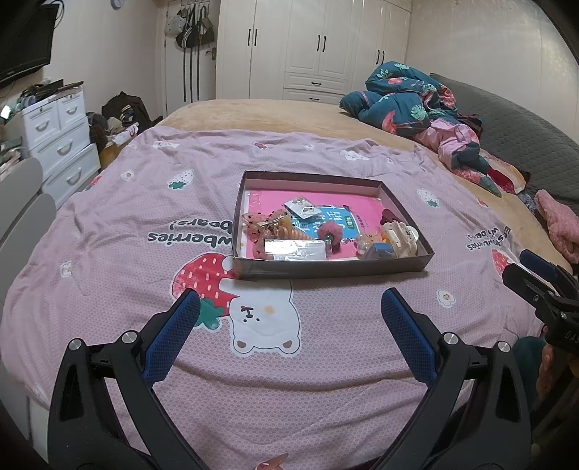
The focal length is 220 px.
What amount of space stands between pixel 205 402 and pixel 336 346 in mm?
148

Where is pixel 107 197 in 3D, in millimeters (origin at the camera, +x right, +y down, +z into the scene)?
(-378, -69, 347)

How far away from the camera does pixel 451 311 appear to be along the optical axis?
0.249 metres

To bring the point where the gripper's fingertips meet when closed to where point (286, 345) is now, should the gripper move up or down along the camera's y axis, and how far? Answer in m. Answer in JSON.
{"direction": "down", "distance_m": 0.086}

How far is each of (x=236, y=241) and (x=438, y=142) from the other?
46.04 inches

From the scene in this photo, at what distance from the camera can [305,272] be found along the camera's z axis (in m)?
0.277

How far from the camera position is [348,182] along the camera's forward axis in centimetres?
45.9

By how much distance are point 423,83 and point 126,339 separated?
1.588m

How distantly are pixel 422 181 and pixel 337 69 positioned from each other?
2410 millimetres

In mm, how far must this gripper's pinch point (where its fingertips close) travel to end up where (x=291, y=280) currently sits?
155

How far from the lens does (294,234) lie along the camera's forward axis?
31.0 cm

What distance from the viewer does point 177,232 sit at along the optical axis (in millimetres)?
318

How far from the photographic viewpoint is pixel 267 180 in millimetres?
435

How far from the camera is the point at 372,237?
325mm

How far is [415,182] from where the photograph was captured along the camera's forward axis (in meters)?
0.547

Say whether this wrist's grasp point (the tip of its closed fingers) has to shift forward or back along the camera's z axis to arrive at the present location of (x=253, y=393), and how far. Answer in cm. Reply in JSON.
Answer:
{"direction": "forward", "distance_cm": 3.5}

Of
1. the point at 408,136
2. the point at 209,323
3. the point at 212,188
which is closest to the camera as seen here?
the point at 209,323

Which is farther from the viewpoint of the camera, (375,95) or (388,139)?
(375,95)

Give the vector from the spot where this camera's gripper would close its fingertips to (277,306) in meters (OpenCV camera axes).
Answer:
(-0.013, 0.053, 0.118)

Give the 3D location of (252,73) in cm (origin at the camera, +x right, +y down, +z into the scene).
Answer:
(-41.8, -180.7, 208.1)

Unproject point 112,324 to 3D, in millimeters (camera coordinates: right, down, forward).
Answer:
(-210, 112, 185)

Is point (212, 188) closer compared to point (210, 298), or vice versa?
point (210, 298)

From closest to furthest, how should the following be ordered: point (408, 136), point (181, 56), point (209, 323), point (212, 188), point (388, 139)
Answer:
1. point (209, 323)
2. point (212, 188)
3. point (388, 139)
4. point (408, 136)
5. point (181, 56)

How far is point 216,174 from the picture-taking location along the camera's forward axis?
453 mm

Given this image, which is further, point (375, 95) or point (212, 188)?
point (375, 95)

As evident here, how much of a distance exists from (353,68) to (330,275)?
2.870 meters

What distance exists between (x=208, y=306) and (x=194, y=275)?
0.172ft
